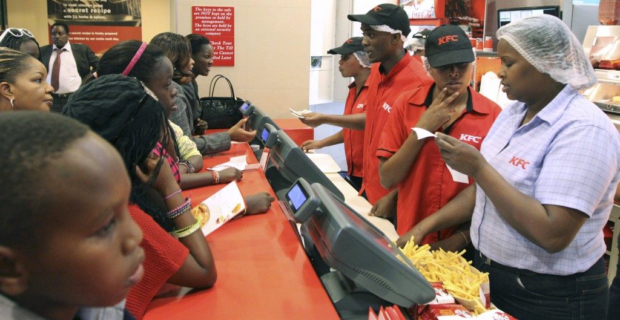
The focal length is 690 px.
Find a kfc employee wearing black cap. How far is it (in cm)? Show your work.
Pixel: (434, 117)
Opposite edges: (404, 244), (456, 26)
Size in pixels = √((456 - 404)² + (244 - 26)²) = 224 px
True size ≈ 77.6 cm
Depth = focal length · true size / size in pixels = 690 · 77.6 / 224 = 239.0 cm
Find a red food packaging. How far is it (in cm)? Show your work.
Pixel: (444, 313)
Opposite edges: (418, 314), (473, 314)
Size in pixels = 473 - 418 = 55 px
True size ≈ 13.4 cm
Depth = focal length · true size / size in pixels = 690 · 13.4 / 55 = 168.1 cm
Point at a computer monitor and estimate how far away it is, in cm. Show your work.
Pixel: (356, 248)
Opposite edges: (289, 189), (421, 303)
Size in pixels = √((421 - 289)² + (303 - 189)²) = 174 px
True size ≈ 41.6 cm
Depth = focal length · true size / size in pixels = 690 · 41.6 / 174 = 165.0 cm
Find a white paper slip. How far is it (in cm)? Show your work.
Pixel: (453, 171)
Opposite edges: (417, 127), (464, 182)
Size in pixels = √((464 - 417)² + (182 - 127)²) = 72 px
True size ≈ 22.7 cm
Depth = focal length · true size / size in pixels = 690 · 22.7 / 72 = 217.5 cm
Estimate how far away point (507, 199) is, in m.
1.839
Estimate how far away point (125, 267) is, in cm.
108.9
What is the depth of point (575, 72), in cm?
187.1
